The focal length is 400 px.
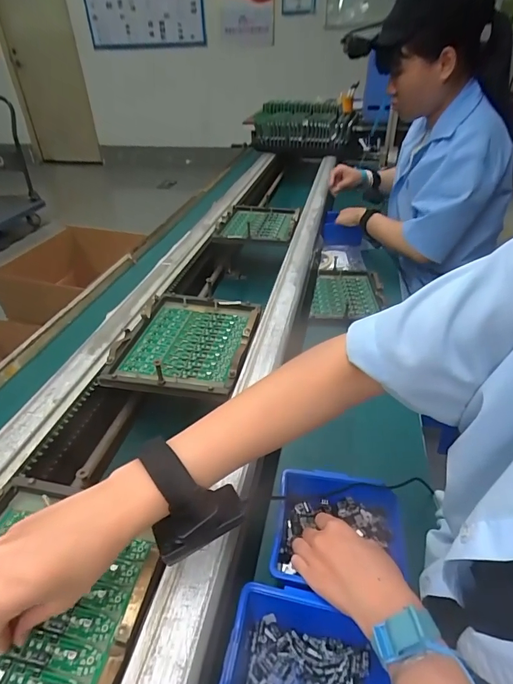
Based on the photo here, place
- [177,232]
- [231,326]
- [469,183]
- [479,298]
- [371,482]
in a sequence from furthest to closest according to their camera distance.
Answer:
1. [177,232]
2. [469,183]
3. [231,326]
4. [371,482]
5. [479,298]

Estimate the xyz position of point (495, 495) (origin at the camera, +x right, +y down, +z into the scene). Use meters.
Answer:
(0.149, 0.096, 0.250)

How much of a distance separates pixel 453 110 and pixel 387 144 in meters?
1.202

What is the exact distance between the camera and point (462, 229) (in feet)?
2.755

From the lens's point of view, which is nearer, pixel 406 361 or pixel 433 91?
pixel 406 361

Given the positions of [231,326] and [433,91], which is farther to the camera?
[433,91]

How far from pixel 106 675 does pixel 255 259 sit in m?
0.868

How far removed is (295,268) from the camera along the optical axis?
768 mm

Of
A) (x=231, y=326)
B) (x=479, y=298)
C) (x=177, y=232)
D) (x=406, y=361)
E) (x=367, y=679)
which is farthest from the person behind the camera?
(x=177, y=232)

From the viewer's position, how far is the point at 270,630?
0.380 meters

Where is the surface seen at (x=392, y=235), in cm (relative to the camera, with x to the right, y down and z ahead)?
(33.2, -25.9, 97.7)

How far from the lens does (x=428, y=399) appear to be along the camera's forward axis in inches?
11.80

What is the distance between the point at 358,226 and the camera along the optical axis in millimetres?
1070

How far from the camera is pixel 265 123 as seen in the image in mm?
1692

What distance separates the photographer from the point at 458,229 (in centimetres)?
83.7

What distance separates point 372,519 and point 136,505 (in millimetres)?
285

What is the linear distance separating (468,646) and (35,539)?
0.301 metres

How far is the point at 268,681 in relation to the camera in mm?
358

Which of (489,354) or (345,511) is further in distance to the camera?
(345,511)

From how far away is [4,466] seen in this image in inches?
16.16

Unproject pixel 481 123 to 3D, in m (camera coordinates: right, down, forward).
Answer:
(0.447, -0.434, 0.797)

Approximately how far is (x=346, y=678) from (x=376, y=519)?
5.78 inches

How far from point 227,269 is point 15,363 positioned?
1.646 feet
